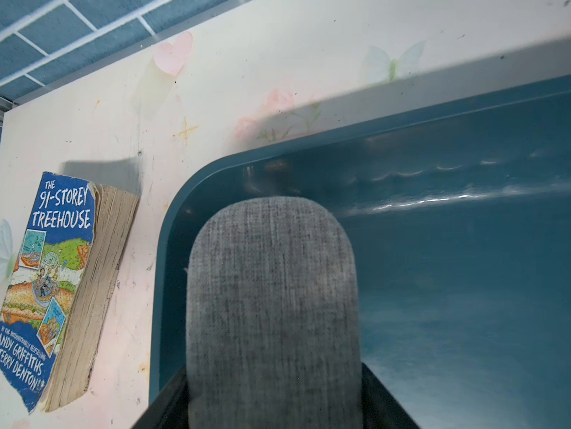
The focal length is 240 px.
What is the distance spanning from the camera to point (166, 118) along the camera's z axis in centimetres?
25.8

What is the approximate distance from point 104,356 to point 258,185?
23.3 centimetres

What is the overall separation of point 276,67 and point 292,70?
16mm

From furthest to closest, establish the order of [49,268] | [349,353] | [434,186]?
[49,268]
[434,186]
[349,353]

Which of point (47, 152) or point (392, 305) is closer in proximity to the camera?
point (392, 305)

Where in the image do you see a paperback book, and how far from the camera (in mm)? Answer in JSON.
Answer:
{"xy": [46, 290], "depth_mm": 223}

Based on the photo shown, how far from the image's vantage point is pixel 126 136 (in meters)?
0.271

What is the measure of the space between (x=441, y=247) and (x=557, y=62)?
13.3 centimetres

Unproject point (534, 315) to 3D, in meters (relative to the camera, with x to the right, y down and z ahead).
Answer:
(0.143, 0.055, 0.143)

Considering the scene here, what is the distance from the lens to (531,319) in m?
0.143

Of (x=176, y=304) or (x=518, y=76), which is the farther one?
(x=518, y=76)

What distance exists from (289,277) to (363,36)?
0.718 feet

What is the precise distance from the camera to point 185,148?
0.243 meters

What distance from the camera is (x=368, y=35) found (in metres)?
0.210

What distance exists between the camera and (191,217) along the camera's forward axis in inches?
5.94

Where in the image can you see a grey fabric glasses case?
(273, 297)

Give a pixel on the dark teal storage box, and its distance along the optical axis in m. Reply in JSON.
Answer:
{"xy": [170, 223], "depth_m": 0.142}

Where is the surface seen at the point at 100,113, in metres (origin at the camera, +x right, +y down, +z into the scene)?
(-0.228, -0.115, 0.290)

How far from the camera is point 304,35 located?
0.748 ft

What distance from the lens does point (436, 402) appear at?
0.145 m
